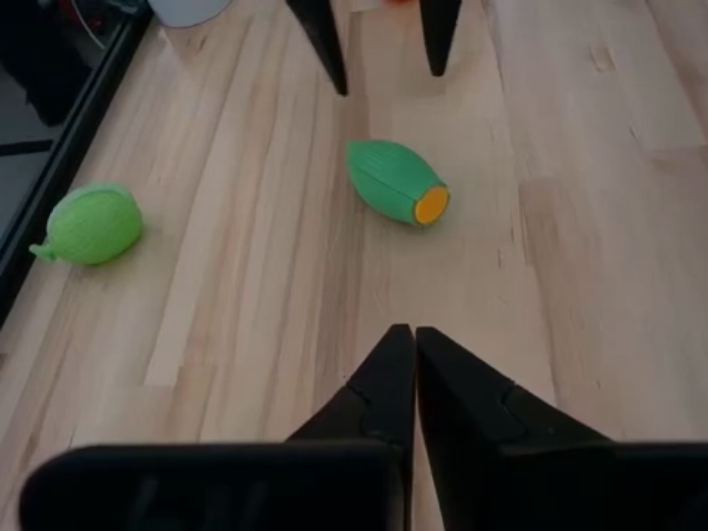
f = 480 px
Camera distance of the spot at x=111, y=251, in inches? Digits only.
14.5
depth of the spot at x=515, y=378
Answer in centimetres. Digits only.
26.7
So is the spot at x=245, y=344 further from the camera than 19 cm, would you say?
Yes.
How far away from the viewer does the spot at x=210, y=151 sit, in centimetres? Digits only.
42.7
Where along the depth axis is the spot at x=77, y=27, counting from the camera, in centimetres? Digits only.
239.9
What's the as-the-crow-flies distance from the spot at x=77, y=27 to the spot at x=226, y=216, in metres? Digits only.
2.641
